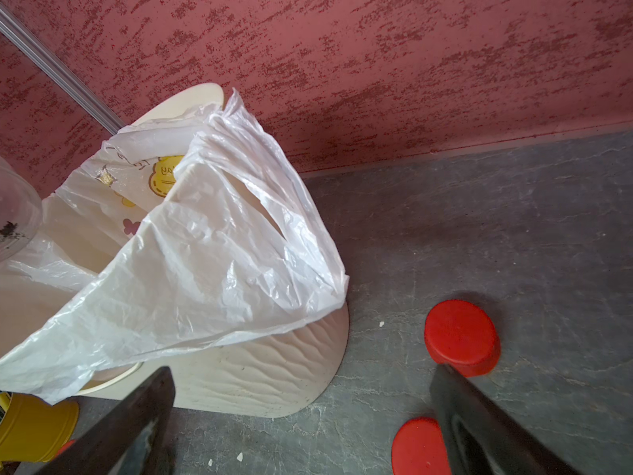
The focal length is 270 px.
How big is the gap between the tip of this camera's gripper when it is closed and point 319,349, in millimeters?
206

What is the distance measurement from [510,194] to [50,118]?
937 millimetres

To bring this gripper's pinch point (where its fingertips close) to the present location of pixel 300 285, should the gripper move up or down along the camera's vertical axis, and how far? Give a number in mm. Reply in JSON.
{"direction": "up", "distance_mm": 22}

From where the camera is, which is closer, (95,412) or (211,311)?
(211,311)

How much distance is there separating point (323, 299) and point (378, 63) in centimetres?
38.0

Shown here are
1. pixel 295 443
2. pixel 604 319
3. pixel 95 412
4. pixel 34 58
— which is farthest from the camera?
pixel 34 58

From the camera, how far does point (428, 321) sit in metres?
0.305

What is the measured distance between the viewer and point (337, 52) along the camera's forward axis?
402 millimetres

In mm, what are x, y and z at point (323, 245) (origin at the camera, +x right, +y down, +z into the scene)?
(3, 4, 142)

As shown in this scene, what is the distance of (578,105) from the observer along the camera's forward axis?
1.233 feet

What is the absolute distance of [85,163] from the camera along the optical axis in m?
0.284

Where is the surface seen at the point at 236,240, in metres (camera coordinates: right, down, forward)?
(-0.046, 0.002, 0.149)

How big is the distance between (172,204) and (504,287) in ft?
1.146

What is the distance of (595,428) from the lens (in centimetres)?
23.7

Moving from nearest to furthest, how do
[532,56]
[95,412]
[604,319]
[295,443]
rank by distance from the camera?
1. [604,319]
2. [295,443]
3. [532,56]
4. [95,412]

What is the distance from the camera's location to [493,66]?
364mm

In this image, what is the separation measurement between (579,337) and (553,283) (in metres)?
0.053

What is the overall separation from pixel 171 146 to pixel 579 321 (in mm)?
425

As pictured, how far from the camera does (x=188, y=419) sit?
1.305ft

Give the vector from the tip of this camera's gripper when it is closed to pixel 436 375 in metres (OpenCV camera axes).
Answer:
(0.049, -0.003, 0.004)

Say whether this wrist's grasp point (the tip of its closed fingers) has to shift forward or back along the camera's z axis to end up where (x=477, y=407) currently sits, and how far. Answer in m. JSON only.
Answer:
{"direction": "back", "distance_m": 0.017}

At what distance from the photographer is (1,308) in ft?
0.663

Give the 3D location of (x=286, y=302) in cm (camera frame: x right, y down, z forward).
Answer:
(-1.9, 3.7, 16.6)

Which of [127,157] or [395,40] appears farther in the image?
[395,40]

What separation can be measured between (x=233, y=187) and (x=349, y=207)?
361 mm

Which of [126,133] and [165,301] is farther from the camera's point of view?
[126,133]

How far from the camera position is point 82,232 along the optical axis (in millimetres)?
272
